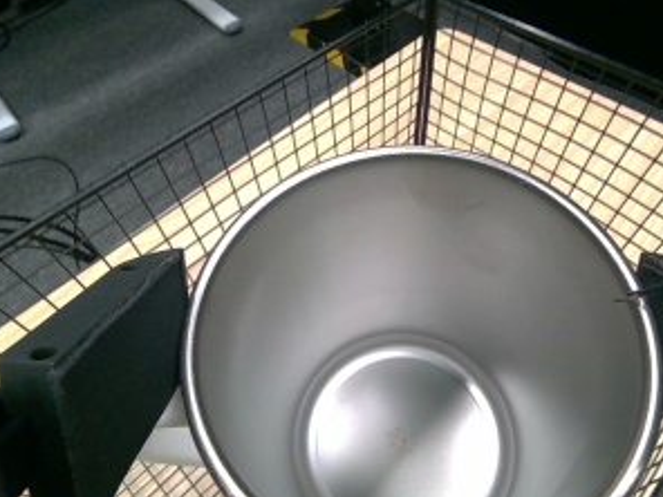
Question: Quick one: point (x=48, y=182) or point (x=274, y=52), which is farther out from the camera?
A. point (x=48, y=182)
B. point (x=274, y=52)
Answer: B

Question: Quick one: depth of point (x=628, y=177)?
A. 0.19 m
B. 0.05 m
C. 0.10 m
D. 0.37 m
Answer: D

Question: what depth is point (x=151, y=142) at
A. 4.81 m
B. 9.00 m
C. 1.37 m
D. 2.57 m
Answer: C

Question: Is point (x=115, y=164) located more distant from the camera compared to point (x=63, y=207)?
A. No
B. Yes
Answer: B

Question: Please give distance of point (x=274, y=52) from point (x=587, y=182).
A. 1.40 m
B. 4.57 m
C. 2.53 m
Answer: A

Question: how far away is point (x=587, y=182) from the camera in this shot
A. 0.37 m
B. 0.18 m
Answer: A

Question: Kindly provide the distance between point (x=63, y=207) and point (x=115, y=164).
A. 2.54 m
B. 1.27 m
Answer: B

